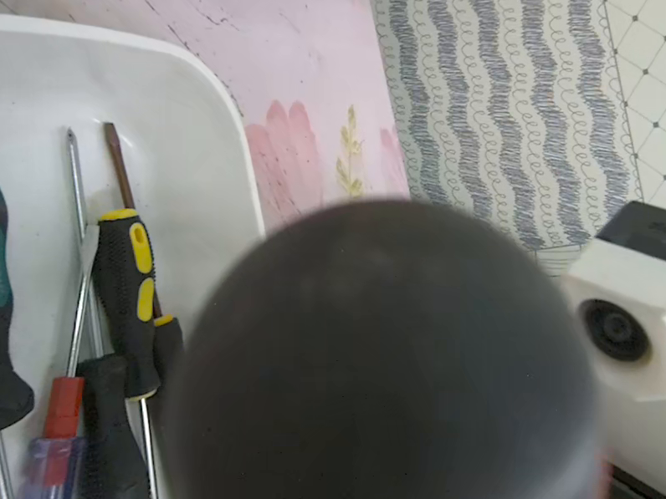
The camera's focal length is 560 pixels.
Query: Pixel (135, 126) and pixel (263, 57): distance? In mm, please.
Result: 161mm.
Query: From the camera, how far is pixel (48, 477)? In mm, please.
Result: 254mm.
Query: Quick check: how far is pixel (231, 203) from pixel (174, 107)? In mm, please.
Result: 55mm.
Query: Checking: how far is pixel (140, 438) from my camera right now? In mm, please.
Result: 306mm.
